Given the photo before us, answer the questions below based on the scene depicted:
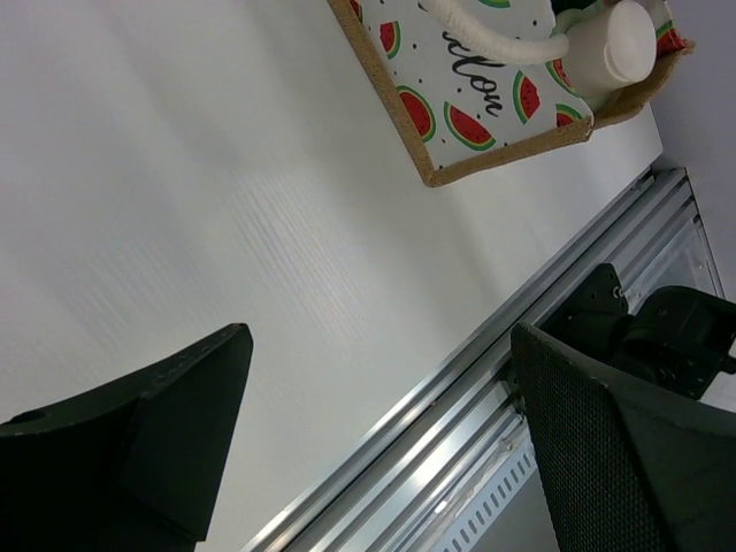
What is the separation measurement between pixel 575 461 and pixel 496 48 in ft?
0.525

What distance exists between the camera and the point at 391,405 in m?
0.371

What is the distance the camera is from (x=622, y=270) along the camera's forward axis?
0.525 meters

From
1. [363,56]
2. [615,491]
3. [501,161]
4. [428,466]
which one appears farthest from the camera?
[428,466]

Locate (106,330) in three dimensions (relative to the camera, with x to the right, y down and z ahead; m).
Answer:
(-0.159, 0.032, 0.265)

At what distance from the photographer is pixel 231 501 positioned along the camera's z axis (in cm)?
30.5

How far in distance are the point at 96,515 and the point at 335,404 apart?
274mm

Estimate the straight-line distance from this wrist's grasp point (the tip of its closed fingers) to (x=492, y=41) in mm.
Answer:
128

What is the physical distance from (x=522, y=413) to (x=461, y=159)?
25.8 cm

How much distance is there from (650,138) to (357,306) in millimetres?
455

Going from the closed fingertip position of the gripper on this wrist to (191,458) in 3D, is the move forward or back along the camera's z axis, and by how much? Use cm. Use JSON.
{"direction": "back", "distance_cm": 4.1}

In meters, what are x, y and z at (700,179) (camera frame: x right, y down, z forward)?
(0.430, -0.127, 0.584)

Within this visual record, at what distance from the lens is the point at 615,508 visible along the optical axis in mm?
79

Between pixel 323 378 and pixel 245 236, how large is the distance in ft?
0.393

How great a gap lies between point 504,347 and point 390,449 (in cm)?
14.9

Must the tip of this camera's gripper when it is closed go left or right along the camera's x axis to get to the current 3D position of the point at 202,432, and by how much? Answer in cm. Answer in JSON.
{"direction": "left", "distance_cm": 4.5}

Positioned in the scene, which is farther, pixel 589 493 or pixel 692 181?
pixel 692 181

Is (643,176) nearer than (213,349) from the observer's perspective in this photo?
No

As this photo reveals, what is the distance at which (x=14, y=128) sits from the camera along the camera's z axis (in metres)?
0.241

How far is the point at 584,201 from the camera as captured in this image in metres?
0.489

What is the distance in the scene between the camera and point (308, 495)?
13.48 inches

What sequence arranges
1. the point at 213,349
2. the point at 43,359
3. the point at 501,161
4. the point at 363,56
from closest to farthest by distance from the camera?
the point at 213,349 → the point at 43,359 → the point at 501,161 → the point at 363,56

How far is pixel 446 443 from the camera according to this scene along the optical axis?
1.318 feet

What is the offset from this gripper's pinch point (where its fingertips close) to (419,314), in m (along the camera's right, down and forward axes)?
(0.037, 0.013, 0.231)

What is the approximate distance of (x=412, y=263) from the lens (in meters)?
0.375

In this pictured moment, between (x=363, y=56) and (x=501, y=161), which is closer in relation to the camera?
(x=501, y=161)

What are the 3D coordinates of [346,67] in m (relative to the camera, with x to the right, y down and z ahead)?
(-0.021, -0.159, 0.340)
